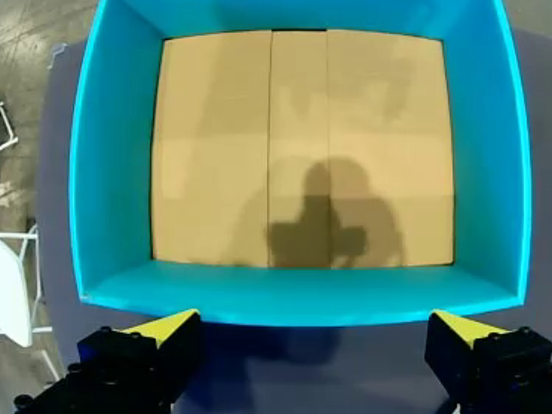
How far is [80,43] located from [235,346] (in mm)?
497

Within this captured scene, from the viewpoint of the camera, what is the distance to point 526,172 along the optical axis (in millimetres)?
182

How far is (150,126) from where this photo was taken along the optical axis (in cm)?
35.3

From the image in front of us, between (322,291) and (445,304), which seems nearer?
(445,304)

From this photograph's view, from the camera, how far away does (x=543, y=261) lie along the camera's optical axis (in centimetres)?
30.6

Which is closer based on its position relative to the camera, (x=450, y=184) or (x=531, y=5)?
(x=450, y=184)

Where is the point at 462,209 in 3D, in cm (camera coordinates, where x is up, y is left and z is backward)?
(-0.4, -20.2, -30.0)

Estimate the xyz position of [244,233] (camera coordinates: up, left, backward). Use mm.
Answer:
(-30, 36, -347)

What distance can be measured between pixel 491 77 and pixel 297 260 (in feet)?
0.893

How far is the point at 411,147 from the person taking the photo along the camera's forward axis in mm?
323

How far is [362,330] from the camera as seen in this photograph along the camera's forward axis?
1.112 feet

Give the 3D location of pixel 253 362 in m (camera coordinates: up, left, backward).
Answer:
(-0.193, 0.033, -0.356)

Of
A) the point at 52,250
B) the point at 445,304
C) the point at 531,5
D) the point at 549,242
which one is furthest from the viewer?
the point at 531,5

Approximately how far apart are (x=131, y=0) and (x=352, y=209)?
13.15 inches

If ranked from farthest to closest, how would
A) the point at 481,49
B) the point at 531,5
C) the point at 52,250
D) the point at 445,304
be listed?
the point at 531,5 → the point at 52,250 → the point at 481,49 → the point at 445,304

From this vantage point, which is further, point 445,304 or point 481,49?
point 481,49

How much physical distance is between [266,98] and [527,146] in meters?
0.269

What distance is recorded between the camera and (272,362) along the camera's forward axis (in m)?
0.353

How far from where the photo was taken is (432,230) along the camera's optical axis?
32.1 centimetres

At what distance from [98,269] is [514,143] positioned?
37.4 cm

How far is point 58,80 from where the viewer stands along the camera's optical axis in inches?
15.10

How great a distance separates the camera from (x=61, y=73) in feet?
1.255

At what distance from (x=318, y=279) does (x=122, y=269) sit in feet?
0.662
